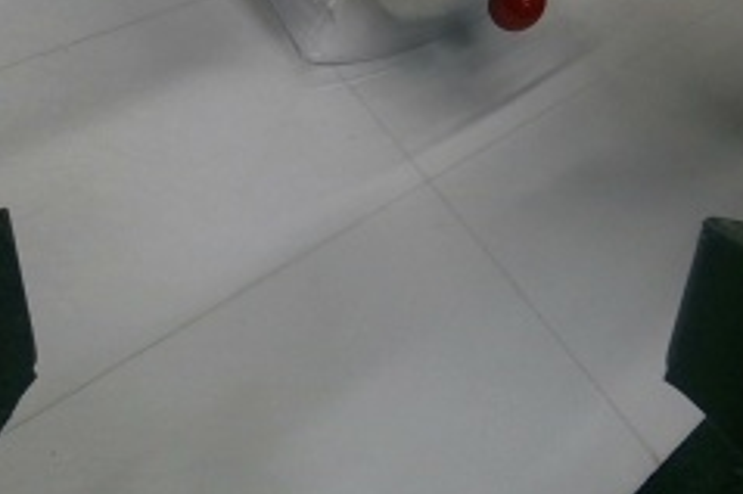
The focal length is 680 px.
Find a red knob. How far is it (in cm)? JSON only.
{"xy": [517, 1], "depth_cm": 20.1}
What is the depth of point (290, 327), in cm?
17.9
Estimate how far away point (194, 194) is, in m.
0.188
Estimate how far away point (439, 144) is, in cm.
21.8
